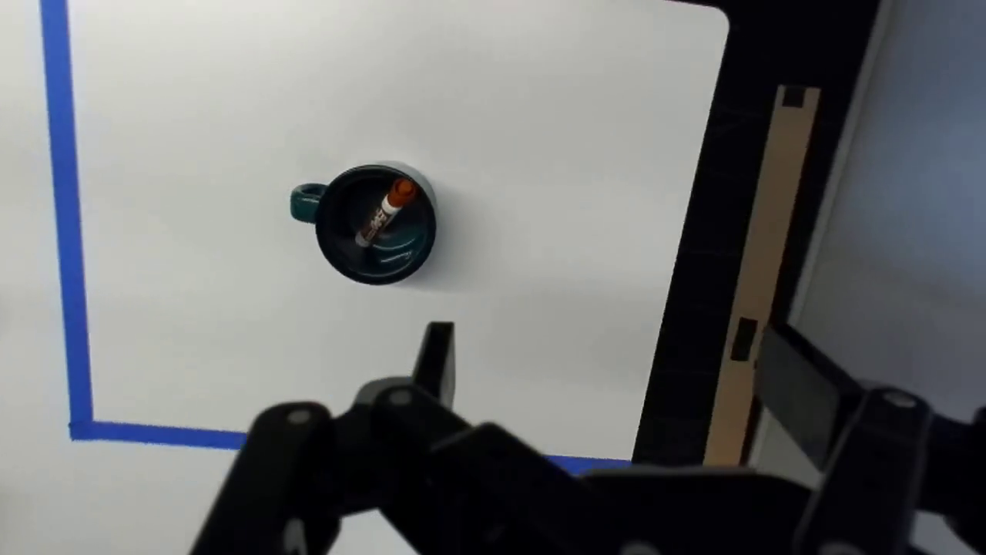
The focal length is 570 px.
Hey, how would you shift the orange marker at (x=383, y=219) so it ends up where the dark green cup at (x=402, y=248) is? Use the camera's left/right, up/down and forward/back. Answer: right: 0.3 inches, down: 0.9 inches and forward: 2.2 inches
Is the dark green cup narrow enough for a parallel gripper with a 10 inches stroke? Answer: yes
